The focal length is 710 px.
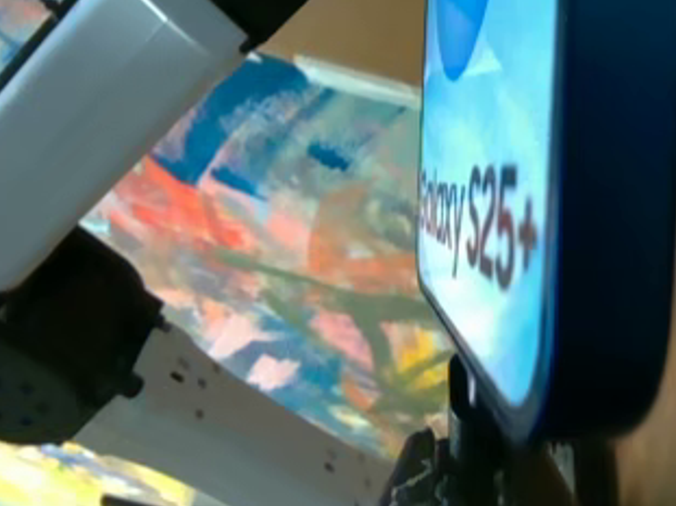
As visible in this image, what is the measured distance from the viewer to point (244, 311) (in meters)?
1.319

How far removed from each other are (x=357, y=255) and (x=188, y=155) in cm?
29.9

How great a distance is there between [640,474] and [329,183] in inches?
26.06

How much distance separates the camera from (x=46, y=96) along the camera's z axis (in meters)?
0.291

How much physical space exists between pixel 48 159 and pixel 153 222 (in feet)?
2.881

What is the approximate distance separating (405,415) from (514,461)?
57.86 inches

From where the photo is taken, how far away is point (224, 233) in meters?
1.161

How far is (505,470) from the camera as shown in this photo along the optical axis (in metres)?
0.080

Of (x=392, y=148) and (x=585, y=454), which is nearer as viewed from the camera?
(x=585, y=454)

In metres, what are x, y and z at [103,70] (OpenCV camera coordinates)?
(-0.087, -0.069, 0.280)

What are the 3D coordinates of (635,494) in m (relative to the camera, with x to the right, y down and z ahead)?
(0.201, 0.163, 0.457)

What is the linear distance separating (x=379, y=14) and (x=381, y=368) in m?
0.775

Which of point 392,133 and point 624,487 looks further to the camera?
point 392,133

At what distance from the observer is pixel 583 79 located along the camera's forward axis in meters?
0.054

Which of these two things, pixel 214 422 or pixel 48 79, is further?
pixel 214 422

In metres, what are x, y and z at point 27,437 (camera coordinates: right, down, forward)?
(-0.150, 0.091, 0.380)

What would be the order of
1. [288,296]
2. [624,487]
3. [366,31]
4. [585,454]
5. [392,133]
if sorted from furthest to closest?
[288,296] > [392,133] > [366,31] > [585,454] > [624,487]

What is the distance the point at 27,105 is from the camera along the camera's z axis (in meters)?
0.295

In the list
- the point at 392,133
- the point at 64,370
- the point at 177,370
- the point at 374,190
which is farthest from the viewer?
the point at 374,190

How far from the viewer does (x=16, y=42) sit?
93.0 centimetres

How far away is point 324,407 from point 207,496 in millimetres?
1127

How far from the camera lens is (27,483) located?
7.030ft

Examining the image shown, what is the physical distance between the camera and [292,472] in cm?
42.3
